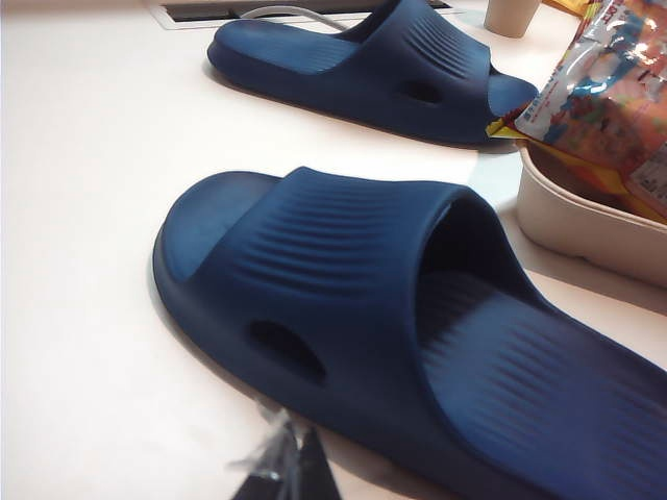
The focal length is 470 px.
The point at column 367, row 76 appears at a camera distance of 0.35 metres.
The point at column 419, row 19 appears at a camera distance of 0.35 metres.
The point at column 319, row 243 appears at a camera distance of 0.18 metres.
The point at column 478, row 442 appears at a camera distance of 0.16 metres.
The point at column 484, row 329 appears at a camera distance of 0.21 metres.
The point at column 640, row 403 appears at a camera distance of 0.19 metres.
